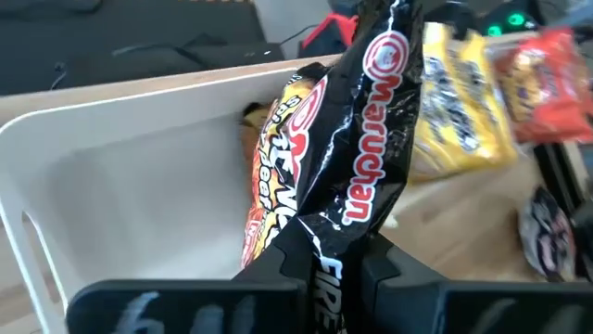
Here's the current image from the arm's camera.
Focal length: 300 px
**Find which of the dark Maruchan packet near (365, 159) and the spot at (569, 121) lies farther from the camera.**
spot at (569, 121)

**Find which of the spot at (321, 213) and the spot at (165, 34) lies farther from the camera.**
spot at (165, 34)

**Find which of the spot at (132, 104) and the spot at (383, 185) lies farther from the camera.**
spot at (132, 104)

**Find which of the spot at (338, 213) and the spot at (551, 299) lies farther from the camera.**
spot at (338, 213)

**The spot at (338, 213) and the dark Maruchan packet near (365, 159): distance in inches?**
0.6

